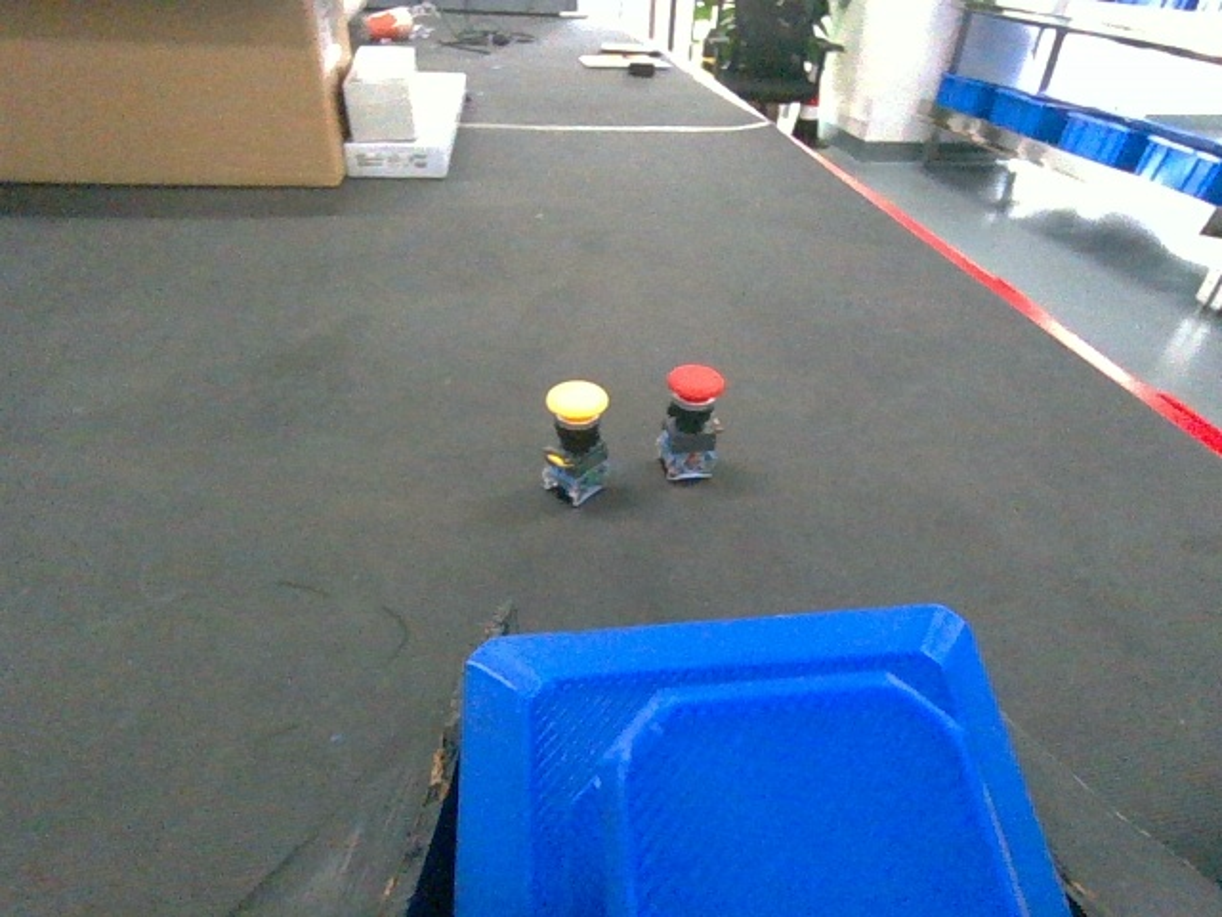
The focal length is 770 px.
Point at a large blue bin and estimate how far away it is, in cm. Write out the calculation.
Location: (799, 763)
Endpoints: (463, 761), (1014, 761)
Span in pixels = 1014 - 463 = 551 px
True span ≈ 4.8 cm
Depth = focal length * true span / span in pixels = 770 * 4.8 / 551 = 6.7 cm
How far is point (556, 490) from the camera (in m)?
0.530
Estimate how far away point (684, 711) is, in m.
0.064
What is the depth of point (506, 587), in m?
0.462
